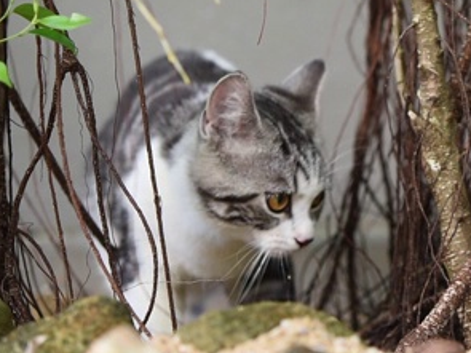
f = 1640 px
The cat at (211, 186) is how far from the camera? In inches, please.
It's roughly 50.7in from the lens.

